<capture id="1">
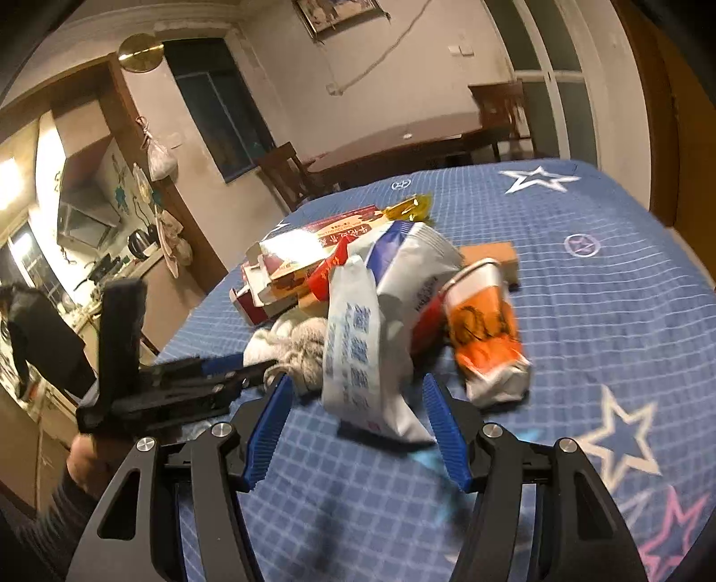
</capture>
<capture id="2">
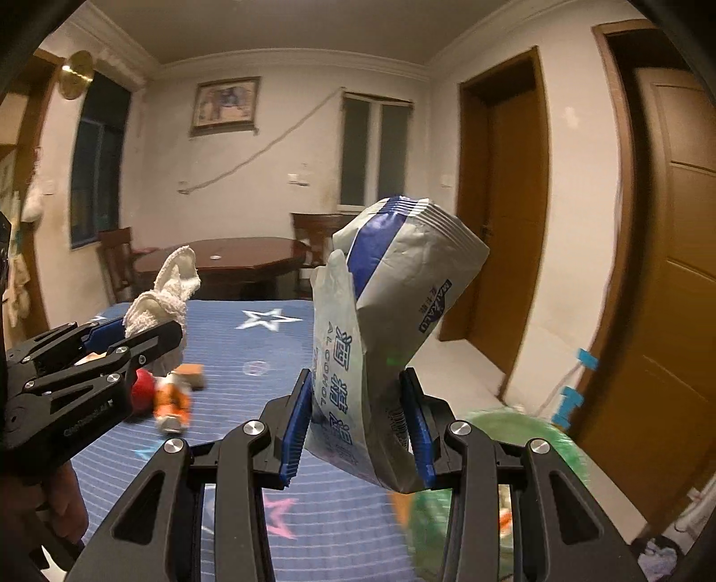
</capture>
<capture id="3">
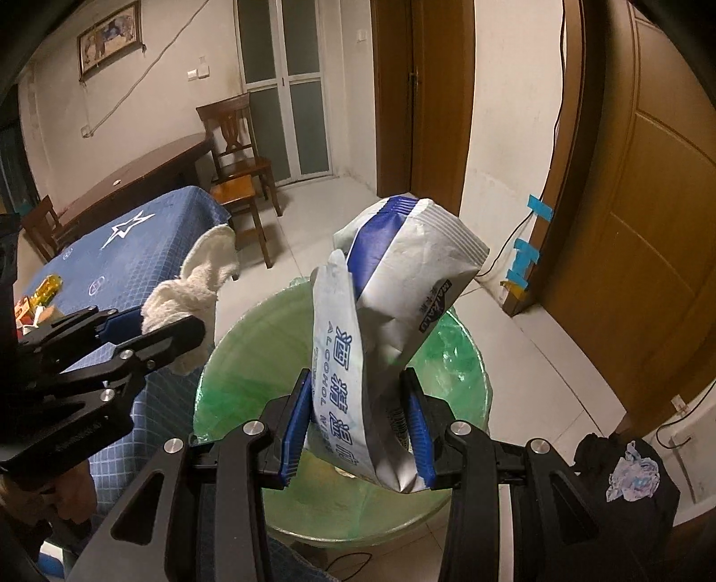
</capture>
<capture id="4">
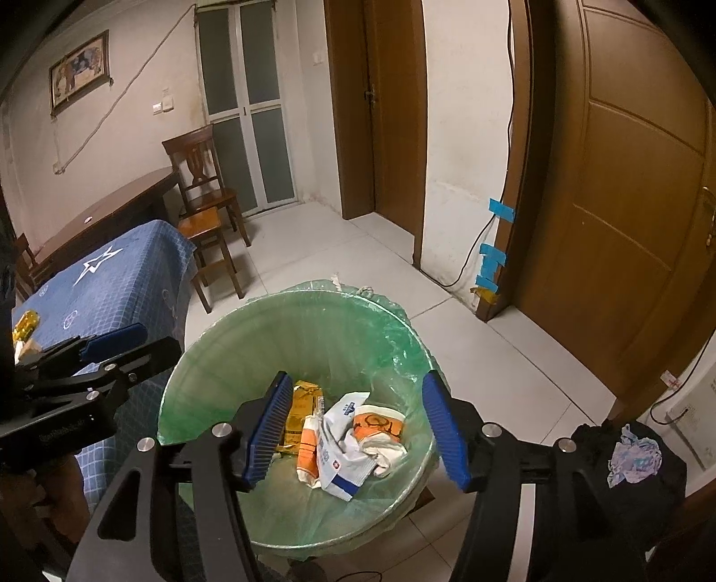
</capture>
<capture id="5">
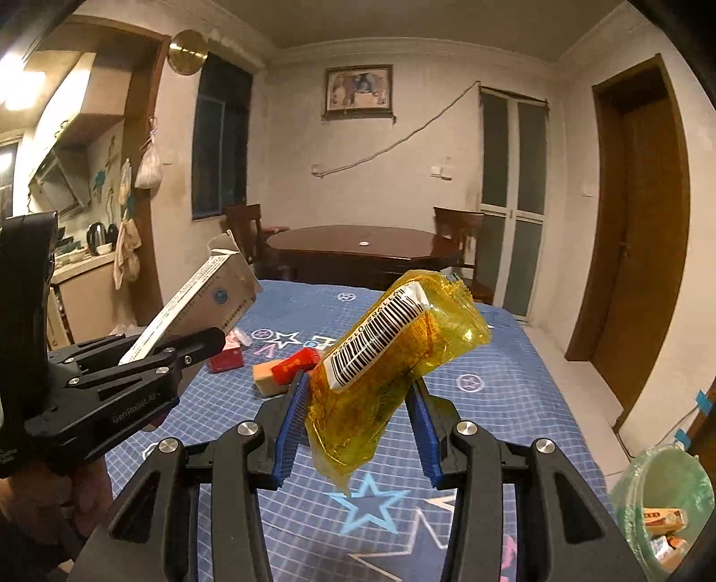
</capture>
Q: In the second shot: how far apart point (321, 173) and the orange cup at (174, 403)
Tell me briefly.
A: 222.8 centimetres
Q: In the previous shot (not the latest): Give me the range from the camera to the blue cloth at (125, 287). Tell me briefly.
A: 31.3 centimetres.
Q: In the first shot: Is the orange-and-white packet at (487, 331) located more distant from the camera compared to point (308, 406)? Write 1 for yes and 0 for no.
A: 0
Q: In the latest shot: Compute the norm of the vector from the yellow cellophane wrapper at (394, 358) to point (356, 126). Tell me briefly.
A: About 239.7 centimetres, straight-line.
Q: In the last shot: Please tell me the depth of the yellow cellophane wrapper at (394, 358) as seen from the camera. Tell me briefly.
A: It's roughly 10.1 centimetres from the lens.
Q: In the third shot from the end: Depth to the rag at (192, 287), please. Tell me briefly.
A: The rag at (192, 287) sits about 14.8 centimetres away.
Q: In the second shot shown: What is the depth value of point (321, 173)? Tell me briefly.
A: Looks like 214.0 centimetres.
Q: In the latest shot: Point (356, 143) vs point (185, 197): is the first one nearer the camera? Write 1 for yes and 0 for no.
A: 0
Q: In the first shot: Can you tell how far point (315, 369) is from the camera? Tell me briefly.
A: The camera is 19.6 centimetres from point (315, 369).
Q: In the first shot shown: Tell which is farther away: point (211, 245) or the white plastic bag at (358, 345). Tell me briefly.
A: Farther: point (211, 245)
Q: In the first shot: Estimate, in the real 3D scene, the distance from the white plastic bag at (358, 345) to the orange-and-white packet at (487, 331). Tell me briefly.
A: Close to 8.0 centimetres.
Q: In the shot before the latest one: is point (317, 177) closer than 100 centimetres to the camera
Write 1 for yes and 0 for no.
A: 0
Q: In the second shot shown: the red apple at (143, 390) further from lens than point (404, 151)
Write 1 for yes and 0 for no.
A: 0
